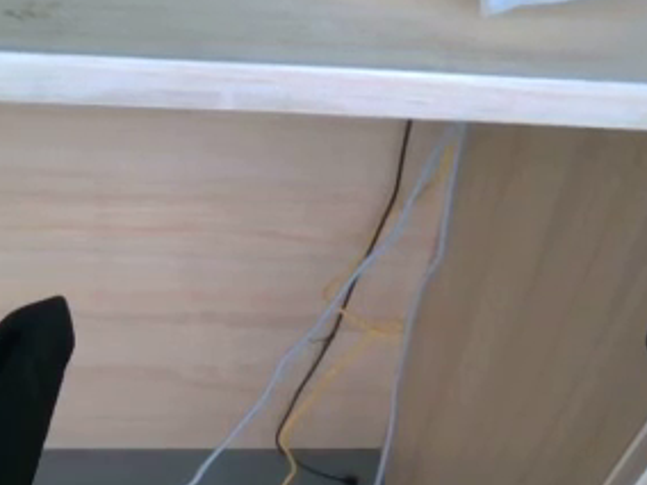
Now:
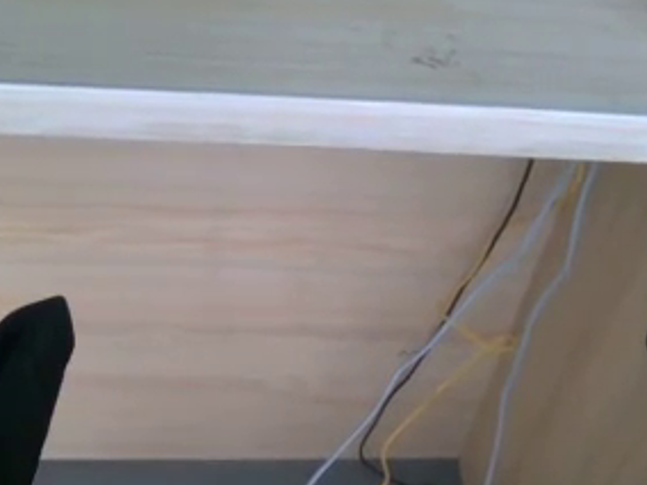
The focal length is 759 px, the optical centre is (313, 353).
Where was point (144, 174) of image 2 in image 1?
[22, 158]
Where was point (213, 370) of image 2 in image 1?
[120, 356]
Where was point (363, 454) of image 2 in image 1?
[278, 443]
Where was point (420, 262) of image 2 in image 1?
[312, 248]
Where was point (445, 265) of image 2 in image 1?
[337, 250]
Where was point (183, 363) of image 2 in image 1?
[89, 349]
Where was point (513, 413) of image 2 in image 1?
[414, 400]
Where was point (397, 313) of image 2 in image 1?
[296, 299]
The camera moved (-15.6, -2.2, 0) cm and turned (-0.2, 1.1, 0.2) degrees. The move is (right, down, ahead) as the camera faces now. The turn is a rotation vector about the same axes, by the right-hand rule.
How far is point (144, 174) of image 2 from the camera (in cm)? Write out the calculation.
In image 1: (22, 158)
Lens distortion: small
With the camera's turn undone = (22, 158) rotated by (0.2, -1.1, -0.2) degrees = (4, 155)
Parallax in x = 4 − 144 = -140 px
Pixels from centre = 4 − 313 = -309 px
Depth = (focal length × move right − pixels from centre × move ahead) ÷ parallax = (759 × (-15.6) − (-309) × 0) ÷ (-140) = (-11840.4 − 0) ÷ (-140) = -11840.4 ÷ (-140) = 84.6 cm
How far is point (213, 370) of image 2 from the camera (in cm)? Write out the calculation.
In image 1: (120, 356)
Lens distortion: small
With the camera's turn undone = (120, 356) rotated by (0.2, -1.1, -0.2) degrees = (104, 354)
Parallax in x = 104 − 213 = -109 px
Pixels from centre = 104 − 313 = -209 px
Depth = (focal length × move right − pixels from centre × move ahead) ÷ parallax = (759 × (-15.6) − (-209) × 0) ÷ (-109) = (-11840.4 − 0) ÷ (-109) = -11840.4 ÷ (-109) = 108.6 cm
